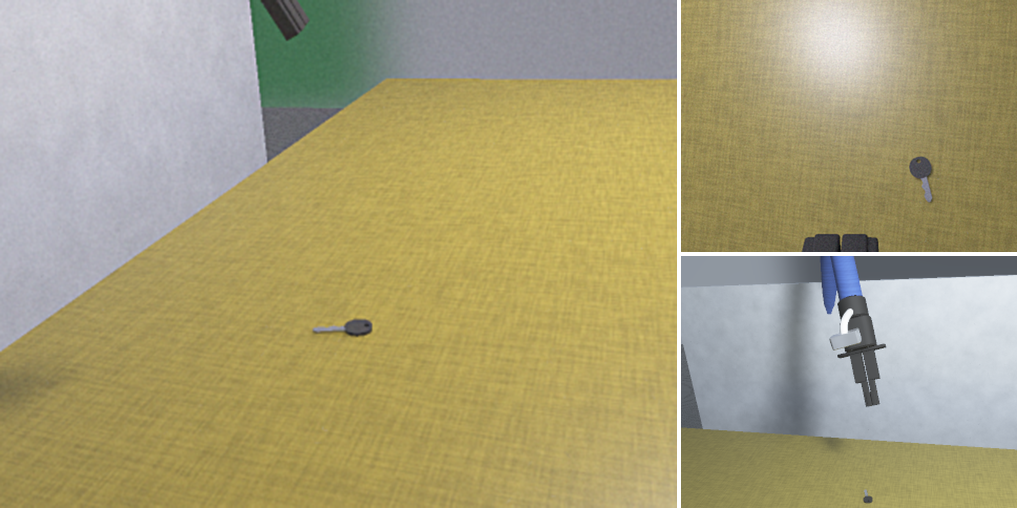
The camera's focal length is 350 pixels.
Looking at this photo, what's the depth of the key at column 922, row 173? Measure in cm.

32.7 cm from the camera.

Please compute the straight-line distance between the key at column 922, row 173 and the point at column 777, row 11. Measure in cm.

About 23.1 cm.

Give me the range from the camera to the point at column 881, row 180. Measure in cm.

Estimated at 33.9 cm.

